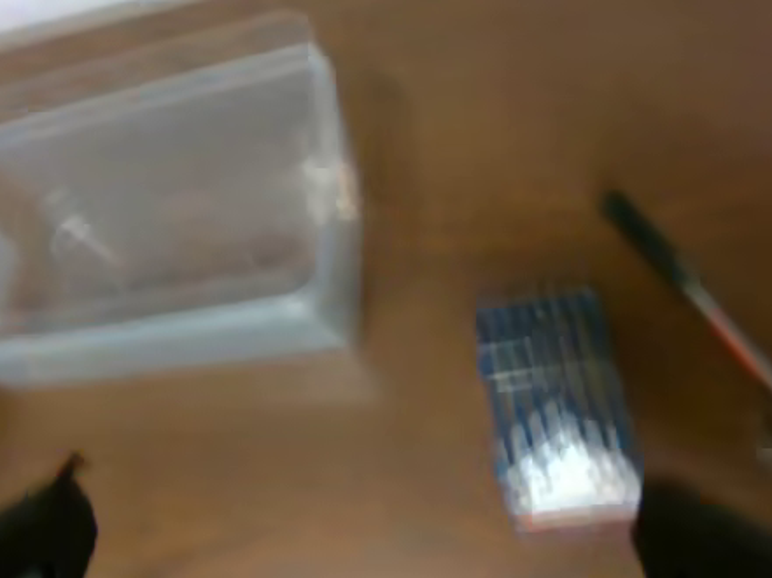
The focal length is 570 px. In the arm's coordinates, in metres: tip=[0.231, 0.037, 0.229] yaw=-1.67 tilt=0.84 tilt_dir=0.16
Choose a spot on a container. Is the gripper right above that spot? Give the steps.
Container: at (121, 235)
Spot straight below the gripper: (480, 531)
Error right in the image ≈ -0.268 m
Error up in the image ≈ 0.223 m
Image right, in the arm's axes = (cos(yaw), sin(yaw)) = (cos(-1.67), sin(-1.67)) = (-0.099, -0.995)
Image up, in the arm's axes = (-sin(yaw), cos(yaw)) = (0.995, -0.099)
Move = error right × image right + error up × image up = -0.268 × (-0.099, -0.995) + 0.223 × (0.995, -0.099) = (0.248, 0.245) m
Target = tip + move = (0.231, 0.037) + (0.248, 0.245) = (0.479, 0.282) m
Distance to move = √(0.248² + 0.245²) = 0.349 m
Lined up (within 0.02 m)? 0.349 ≥ 0.02, so no
